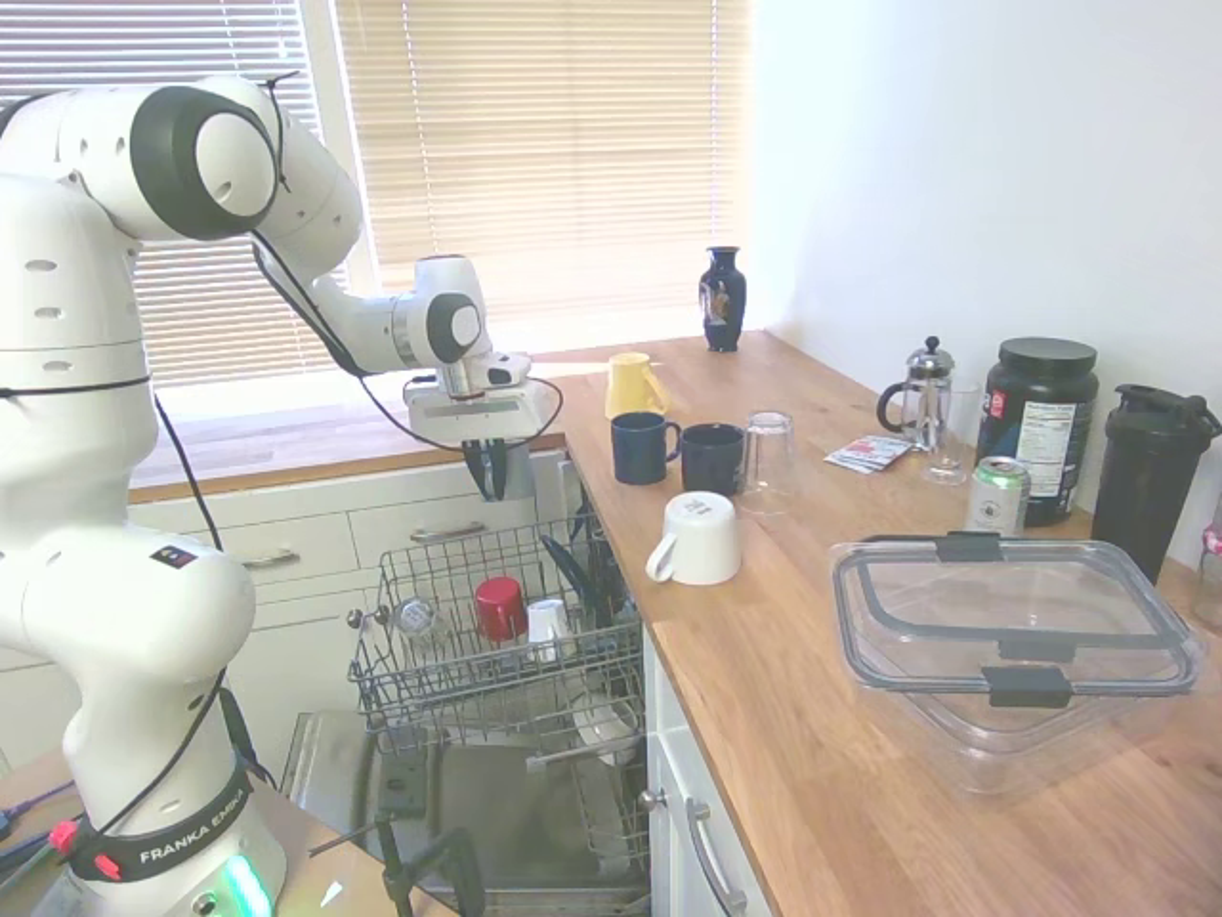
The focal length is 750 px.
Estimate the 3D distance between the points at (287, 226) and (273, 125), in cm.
8.6
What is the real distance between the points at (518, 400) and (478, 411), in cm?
6.4
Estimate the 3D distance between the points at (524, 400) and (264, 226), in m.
0.42
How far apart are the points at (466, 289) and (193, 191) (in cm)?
47.4
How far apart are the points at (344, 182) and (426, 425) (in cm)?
42.5
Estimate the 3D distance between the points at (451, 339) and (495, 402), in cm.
15.3
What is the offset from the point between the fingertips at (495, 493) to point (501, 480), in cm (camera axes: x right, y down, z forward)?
1.1, -2.0, -1.7
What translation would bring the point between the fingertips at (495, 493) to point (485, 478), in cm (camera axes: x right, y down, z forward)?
-1.2, -2.3, -1.5
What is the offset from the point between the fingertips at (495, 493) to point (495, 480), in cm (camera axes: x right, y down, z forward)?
0.3, -2.1, -2.2
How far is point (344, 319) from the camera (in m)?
0.91
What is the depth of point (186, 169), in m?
0.50
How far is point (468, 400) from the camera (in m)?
1.03
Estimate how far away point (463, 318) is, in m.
0.93
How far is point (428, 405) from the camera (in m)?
1.06
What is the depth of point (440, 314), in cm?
89.3
